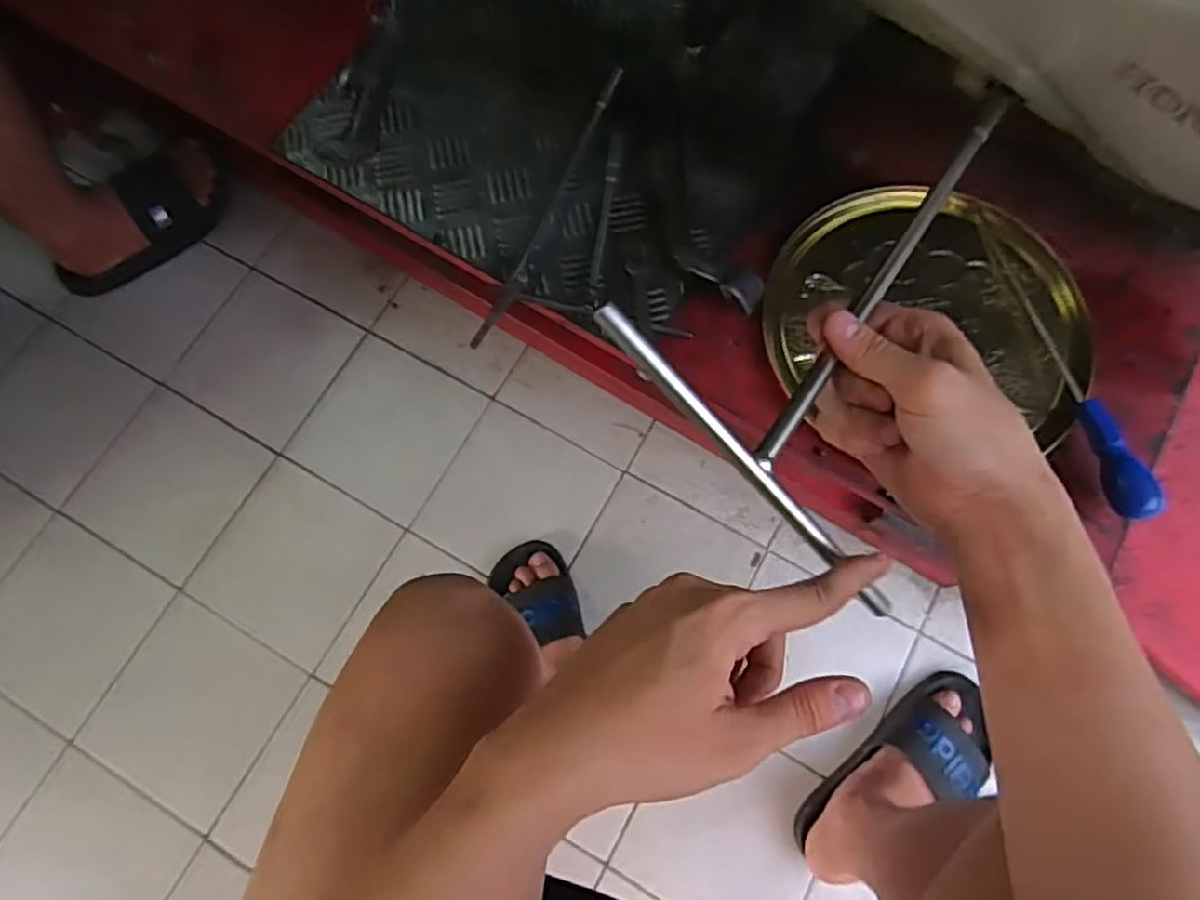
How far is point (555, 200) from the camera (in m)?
0.618
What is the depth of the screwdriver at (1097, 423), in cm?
56.0
